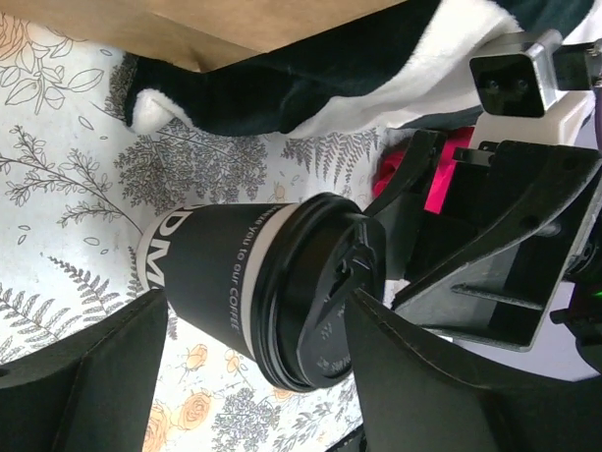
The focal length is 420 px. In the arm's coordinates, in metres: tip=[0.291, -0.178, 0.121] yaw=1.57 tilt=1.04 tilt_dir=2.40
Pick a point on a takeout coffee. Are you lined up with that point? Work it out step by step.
Takeout coffee: at (256, 265)
Where the gripper would land if it went straight down: (96, 249)
Offset right in the picture ≈ 0.017 m
Offset up in the picture ≈ 0.005 m, ignoring height (the point only appears below the landing spot because of the viewpoint)
Picture right, in the arm's axes = (cos(yaw), sin(yaw)) = (cos(1.57), sin(1.57)) = (0.001, 1.000)
Picture up, in the arm's axes = (-sin(yaw), cos(yaw)) = (-1.000, 0.001)
Move = offset right × picture right + offset up × picture up = 0.017 × (0.001, 1.000) + 0.005 × (-1.000, 0.001) = (-0.005, 0.017) m
Goal = tip + move = (0.291, -0.178) + (-0.005, 0.017) = (0.286, -0.161) m
Length of the move = √((-0.005)² + 0.017²) = 0.018 m
Lined up (within 0.02 m)? 0.018 < 0.02, so yes
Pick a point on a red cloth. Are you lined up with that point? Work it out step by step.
Red cloth: at (459, 138)
Where the gripper would land if it went straight down: (96, 249)
Offset right in the picture ≈ 0.410 m
Offset up in the picture ≈ 0.074 m
Picture right, in the arm's axes = (cos(yaw), sin(yaw)) = (cos(1.57), sin(1.57)) = (0.001, 1.000)
Picture up, in the arm's axes = (-sin(yaw), cos(yaw)) = (-1.000, 0.001)
Move = offset right × picture right + offset up × picture up = 0.410 × (0.001, 1.000) + 0.074 × (-1.000, 0.001) = (-0.074, 0.410) m
Goal = tip + move = (0.291, -0.178) + (-0.074, 0.410) = (0.217, 0.232) m
Length of the move = √((-0.074)² + 0.410²) = 0.417 m
Lined up (within 0.02 m)? 0.417 ≥ 0.02, so no
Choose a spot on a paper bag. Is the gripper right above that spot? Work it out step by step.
Paper bag: at (201, 34)
Where the gripper would land if it went straight down: (96, 249)
Offset right in the picture ≈ 0.020 m
Offset up in the picture ≈ 0.099 m
Picture right, in the arm's axes = (cos(yaw), sin(yaw)) = (cos(1.57), sin(1.57)) = (0.001, 1.000)
Picture up, in the arm's axes = (-sin(yaw), cos(yaw)) = (-1.000, 0.001)
Move = offset right × picture right + offset up × picture up = 0.020 × (0.001, 1.000) + 0.099 × (-1.000, 0.001) = (-0.099, 0.020) m
Goal = tip + move = (0.291, -0.178) + (-0.099, 0.020) = (0.192, -0.158) m
Length of the move = √((-0.099)² + 0.020²) = 0.101 m
Lined up (within 0.02 m)? 0.101 ≥ 0.02, so no
